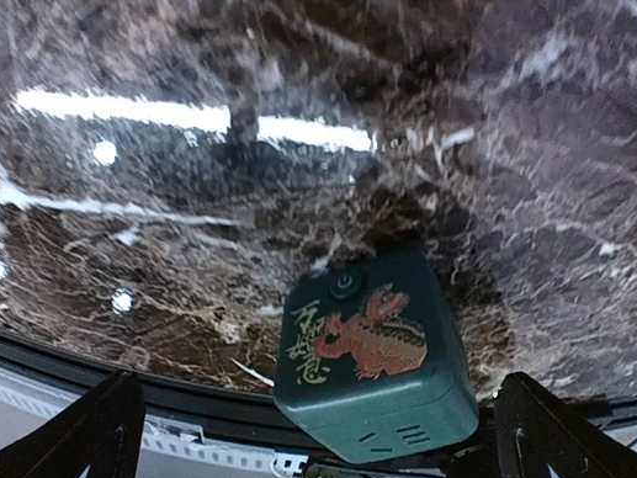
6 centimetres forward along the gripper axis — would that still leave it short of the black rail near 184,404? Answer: yes
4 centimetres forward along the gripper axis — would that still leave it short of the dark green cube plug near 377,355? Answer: no
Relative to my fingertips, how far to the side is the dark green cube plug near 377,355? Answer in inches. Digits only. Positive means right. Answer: 0.6
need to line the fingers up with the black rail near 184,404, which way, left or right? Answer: left
